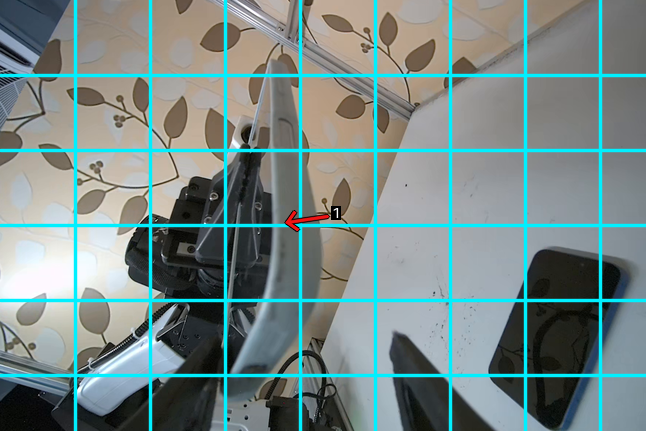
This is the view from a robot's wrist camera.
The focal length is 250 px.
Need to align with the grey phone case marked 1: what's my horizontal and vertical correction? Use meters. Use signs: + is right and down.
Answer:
(-0.004, -0.059)
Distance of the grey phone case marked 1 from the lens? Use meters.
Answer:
0.058
